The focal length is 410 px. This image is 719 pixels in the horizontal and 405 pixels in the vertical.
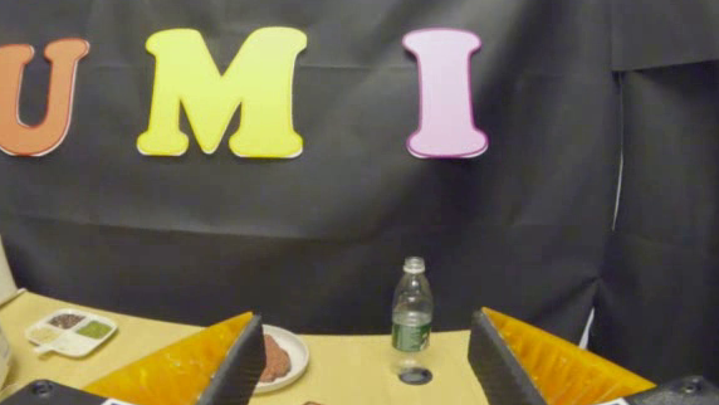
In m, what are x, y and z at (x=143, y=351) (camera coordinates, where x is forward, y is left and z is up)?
(0.592, 0.378, -0.310)

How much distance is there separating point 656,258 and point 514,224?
359 millimetres

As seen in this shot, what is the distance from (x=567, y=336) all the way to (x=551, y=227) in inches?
14.49

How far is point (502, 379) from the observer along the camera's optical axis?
10.9 cm

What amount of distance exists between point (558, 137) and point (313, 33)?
61.6 cm

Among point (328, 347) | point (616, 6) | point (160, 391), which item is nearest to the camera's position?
point (160, 391)

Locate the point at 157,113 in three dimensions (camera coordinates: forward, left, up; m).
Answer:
(0.745, 0.424, 0.200)

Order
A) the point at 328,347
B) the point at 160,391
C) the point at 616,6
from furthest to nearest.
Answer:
the point at 616,6, the point at 328,347, the point at 160,391

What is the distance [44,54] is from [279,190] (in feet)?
2.282

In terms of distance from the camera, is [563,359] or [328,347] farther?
[328,347]

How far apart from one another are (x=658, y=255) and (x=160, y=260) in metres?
1.089

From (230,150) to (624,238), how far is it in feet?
3.033

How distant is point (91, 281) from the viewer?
767 mm

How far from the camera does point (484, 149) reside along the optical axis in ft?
2.709

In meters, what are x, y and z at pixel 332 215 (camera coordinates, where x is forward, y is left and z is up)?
(0.809, 0.054, -0.031)

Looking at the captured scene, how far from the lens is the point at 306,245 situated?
81.7 cm

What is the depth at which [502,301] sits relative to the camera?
894 millimetres

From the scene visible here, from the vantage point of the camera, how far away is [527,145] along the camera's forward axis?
0.848m

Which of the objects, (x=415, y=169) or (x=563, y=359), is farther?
(x=415, y=169)

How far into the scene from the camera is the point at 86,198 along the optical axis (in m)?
0.737

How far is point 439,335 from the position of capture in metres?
0.725

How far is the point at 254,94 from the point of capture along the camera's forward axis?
772 mm
